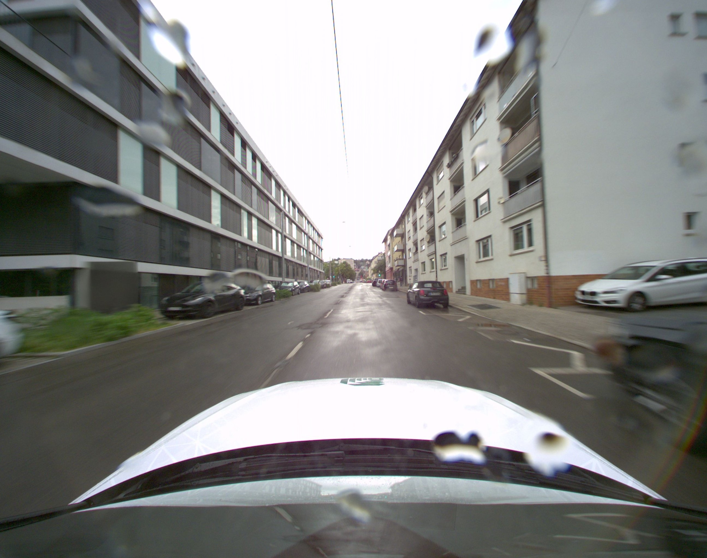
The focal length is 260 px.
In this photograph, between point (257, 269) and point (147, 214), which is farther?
point (257, 269)

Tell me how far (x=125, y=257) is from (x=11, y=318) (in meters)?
9.73

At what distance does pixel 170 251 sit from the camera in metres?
16.7

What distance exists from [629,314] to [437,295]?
11.0 m

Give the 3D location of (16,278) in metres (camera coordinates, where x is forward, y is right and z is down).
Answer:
(41.26, -53.37, 0.15)

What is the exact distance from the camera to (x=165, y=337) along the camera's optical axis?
7441 mm

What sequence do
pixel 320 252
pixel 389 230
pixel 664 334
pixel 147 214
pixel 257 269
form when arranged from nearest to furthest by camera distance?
1. pixel 664 334
2. pixel 147 214
3. pixel 257 269
4. pixel 389 230
5. pixel 320 252

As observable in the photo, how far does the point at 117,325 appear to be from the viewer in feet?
24.5

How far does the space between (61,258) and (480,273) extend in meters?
20.9

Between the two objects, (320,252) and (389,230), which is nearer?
(389,230)

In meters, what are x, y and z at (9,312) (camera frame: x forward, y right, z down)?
(5.32, -7.01, 0.70)

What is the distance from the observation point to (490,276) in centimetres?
1575

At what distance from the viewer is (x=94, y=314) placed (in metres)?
8.10

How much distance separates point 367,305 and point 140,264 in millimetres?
12278

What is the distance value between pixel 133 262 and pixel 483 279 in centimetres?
1964

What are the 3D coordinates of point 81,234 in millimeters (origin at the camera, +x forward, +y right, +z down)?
(11392, -11913, -1823)

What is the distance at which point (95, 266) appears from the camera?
1158 cm

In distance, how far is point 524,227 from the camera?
12536 mm

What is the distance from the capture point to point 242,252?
26.8m

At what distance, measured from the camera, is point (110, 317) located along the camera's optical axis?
25.0 ft

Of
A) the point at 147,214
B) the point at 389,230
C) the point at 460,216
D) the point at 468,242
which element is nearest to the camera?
the point at 147,214

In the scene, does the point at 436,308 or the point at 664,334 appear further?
the point at 436,308

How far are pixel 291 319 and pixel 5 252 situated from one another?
40.8 feet
